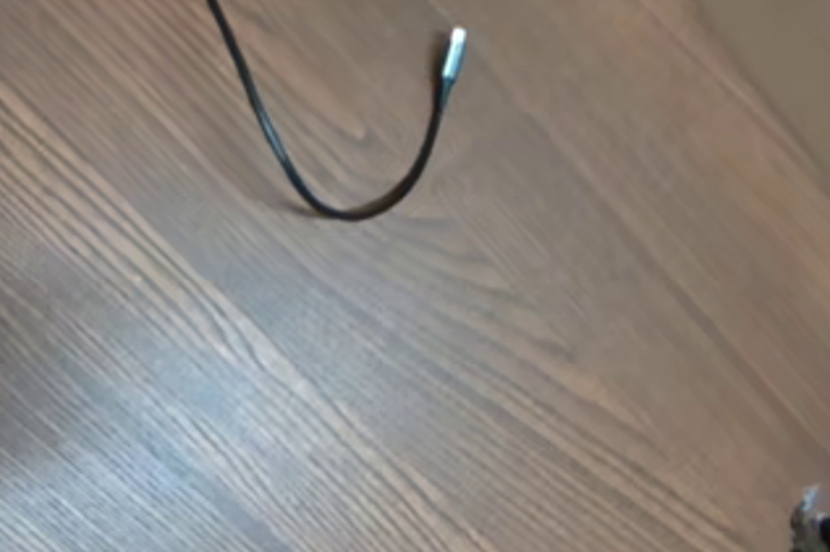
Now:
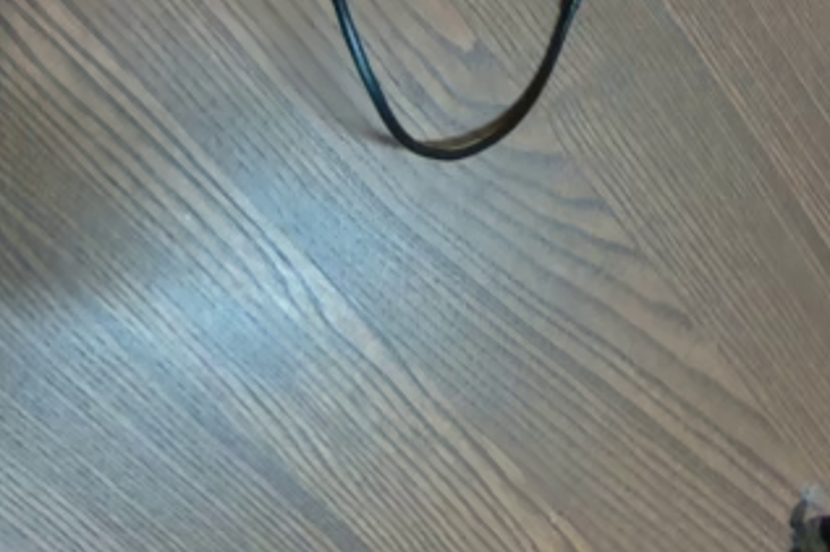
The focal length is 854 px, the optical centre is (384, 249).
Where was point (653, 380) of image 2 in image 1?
[548, 409]
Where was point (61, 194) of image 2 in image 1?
[32, 263]
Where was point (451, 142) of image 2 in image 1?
[353, 210]
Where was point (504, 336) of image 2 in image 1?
[413, 373]
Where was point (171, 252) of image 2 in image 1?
[125, 308]
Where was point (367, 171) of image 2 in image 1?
[286, 237]
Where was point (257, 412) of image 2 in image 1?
[204, 445]
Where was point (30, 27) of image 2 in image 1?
[6, 130]
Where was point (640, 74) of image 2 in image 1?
[504, 153]
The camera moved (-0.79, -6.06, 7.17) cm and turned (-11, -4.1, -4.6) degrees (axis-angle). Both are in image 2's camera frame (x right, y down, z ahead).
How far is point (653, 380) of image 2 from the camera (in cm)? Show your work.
In image 1: (548, 409)
Lens distortion: small
Corrected for the turn = (548, 409) rotated by (11, 4.1, 4.6) degrees = (602, 260)
Shift in y = 260 - 380 = -120 px
Pixels from centre = 260 - 249 = 11 px
Depth = (focal length * move down - pixels from centre * move ahead) / shift = (854 * (-6.06) - 11 * 7.17) / (-120) = (-5175.24 - 78.87) / (-120) = -5254.11 / (-120) = 43.8 cm
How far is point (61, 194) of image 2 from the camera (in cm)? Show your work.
In image 1: (32, 263)
Lens distortion: small
Corrected for the turn = (32, 263) rotated by (11, 4.1, 4.6) degrees = (103, 74)
Shift in y = 74 - 194 = -120 px
Pixels from centre = 74 - 249 = -175 px
Depth = (focal length * move down - pixels from centre * move ahead) / shift = (854 * (-6.06) - (-175) * 7.17) / (-120) = (-5175.24 - (-1254.75)) / (-120) = -3920.49 / (-120) = 32.7 cm
